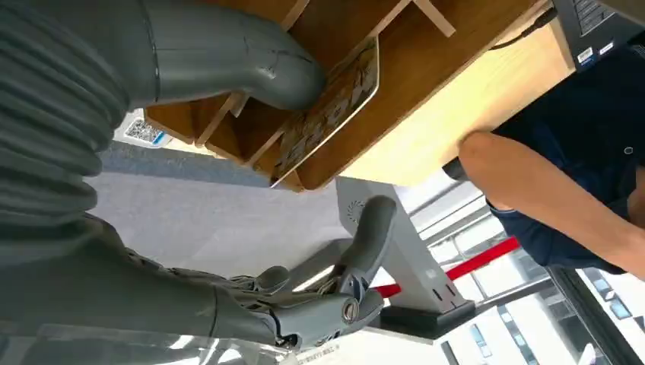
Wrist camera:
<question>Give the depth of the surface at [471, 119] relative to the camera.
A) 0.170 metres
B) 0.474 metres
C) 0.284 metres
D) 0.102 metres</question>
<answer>B</answer>
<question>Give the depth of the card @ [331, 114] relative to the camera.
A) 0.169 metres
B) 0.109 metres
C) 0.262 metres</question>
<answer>B</answer>
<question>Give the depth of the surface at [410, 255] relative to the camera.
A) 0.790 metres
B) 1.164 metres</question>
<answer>B</answer>
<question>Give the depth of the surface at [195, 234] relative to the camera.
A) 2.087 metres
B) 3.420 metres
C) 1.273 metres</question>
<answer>A</answer>
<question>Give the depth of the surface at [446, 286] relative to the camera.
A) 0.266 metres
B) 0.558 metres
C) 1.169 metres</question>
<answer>C</answer>
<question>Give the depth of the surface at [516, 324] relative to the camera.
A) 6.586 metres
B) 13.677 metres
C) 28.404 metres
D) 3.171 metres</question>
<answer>D</answer>
